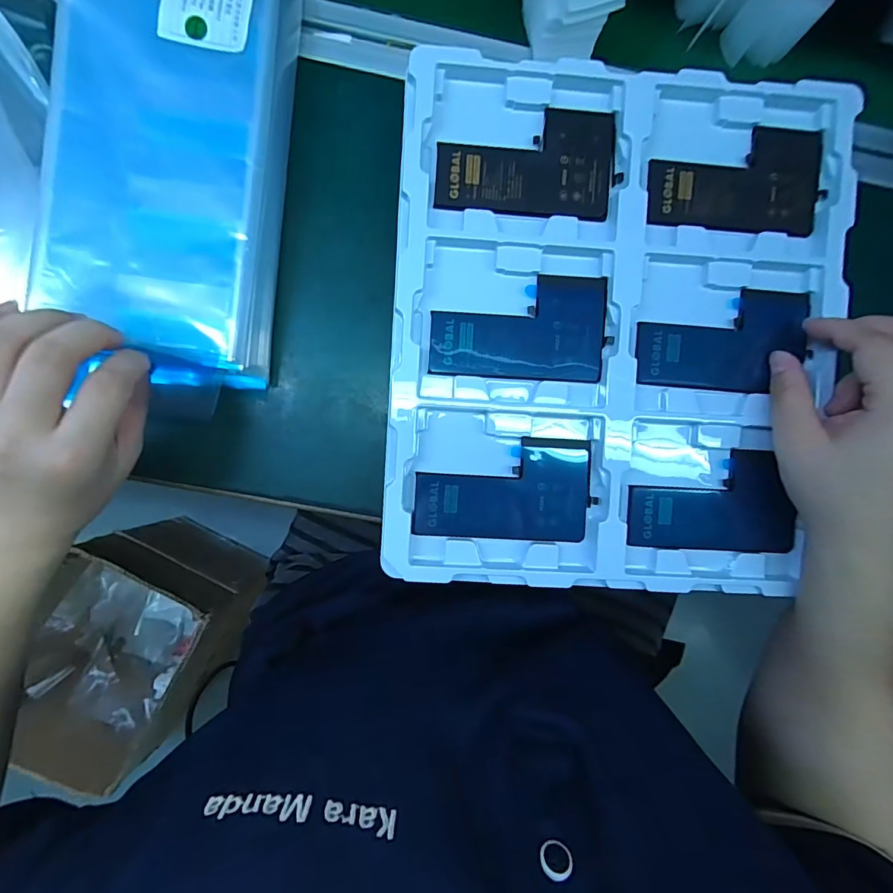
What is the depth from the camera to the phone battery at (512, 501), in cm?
28.8
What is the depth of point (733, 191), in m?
0.286
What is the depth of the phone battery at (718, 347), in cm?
29.4
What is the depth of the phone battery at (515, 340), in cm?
28.7
